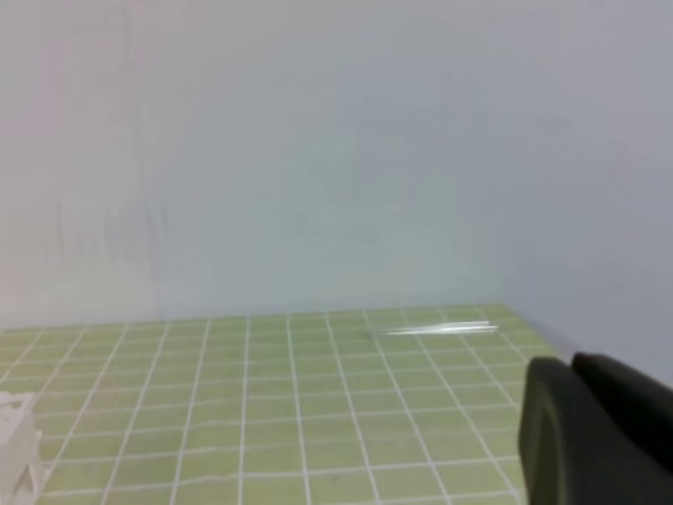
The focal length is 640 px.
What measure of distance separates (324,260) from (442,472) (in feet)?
1.21

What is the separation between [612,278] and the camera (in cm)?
83.6

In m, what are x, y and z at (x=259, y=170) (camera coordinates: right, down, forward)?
(-0.078, -0.117, 0.753)

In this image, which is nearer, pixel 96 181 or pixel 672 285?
pixel 96 181

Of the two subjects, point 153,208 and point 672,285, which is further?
point 672,285

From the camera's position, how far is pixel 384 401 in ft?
1.88

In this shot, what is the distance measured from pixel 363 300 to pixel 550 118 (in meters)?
0.31

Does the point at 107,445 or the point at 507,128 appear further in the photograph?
the point at 507,128

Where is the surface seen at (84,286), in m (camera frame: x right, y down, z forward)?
(-0.289, 0.020, 0.773)

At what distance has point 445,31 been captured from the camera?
726mm

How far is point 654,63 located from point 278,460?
638 mm

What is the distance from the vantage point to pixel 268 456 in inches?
19.43

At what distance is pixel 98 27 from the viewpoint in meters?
0.69

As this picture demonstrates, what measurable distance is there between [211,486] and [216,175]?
1.302ft

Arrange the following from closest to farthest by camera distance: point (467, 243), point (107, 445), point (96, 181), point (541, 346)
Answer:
point (107, 445), point (541, 346), point (96, 181), point (467, 243)

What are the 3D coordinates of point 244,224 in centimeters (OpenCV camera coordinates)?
(-9.8, -5.5, 77.0)

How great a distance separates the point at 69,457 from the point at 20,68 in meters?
0.43

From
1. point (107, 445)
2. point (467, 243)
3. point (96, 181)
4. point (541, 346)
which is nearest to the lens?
point (107, 445)

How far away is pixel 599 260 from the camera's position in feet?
2.71

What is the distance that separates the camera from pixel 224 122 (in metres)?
0.73

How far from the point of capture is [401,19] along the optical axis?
0.72 m

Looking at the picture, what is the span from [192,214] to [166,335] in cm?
14.6

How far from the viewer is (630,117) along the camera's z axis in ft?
2.55
